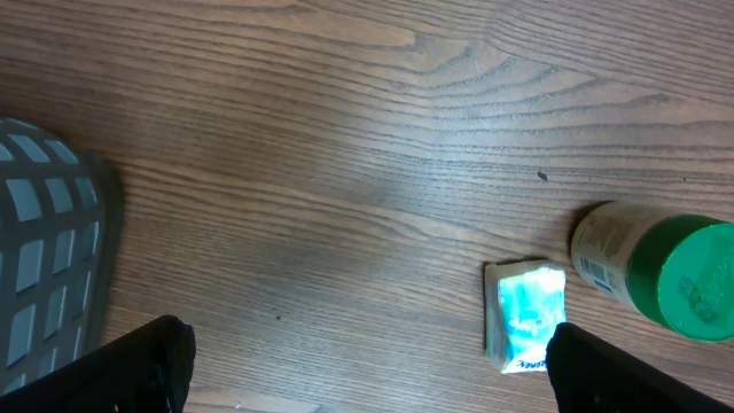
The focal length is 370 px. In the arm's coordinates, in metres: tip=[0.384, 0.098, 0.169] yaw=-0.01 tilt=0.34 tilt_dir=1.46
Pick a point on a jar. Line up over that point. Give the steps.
Jar: pixel (650, 251)
Where the gripper would land: (358, 225)
Gap right in the image ≈ 0.159 m
Gap up in the image ≈ -0.001 m
Image right, in the arm's axes = (cos(yaw), sin(yaw)) = (cos(-0.01), sin(-0.01)) = (1.000, -0.010)
Image up, in the arm's axes = (-sin(yaw), cos(yaw)) = (0.010, 1.000)
Move = gap right · image right + gap up · image up = 0.159 · (1.000, -0.010) + (-0.001) · (0.010, 1.000) = (0.159, -0.003) m
Goal = tip + move = (0.384, 0.098) + (0.159, -0.003) = (0.543, 0.095) m
Length of the move = √(0.159² + (-0.003)²) = 0.159 m
Lined up before the move (within 0.02 m)? 0.159 ≥ 0.02, so no
